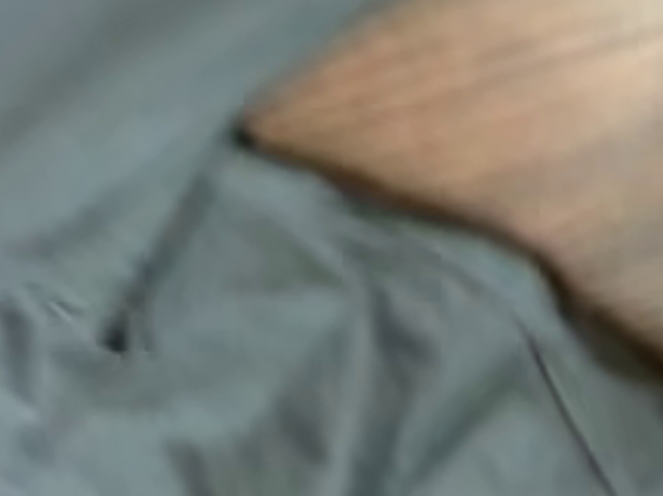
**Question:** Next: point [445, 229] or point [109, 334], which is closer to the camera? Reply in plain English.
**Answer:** Closer: point [445, 229]

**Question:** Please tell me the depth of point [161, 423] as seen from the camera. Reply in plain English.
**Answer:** Maybe 33.5 centimeters.

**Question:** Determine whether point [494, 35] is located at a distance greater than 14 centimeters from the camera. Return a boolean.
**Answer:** True

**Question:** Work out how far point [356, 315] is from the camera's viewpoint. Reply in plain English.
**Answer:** Somewhere near 28.1 centimeters.

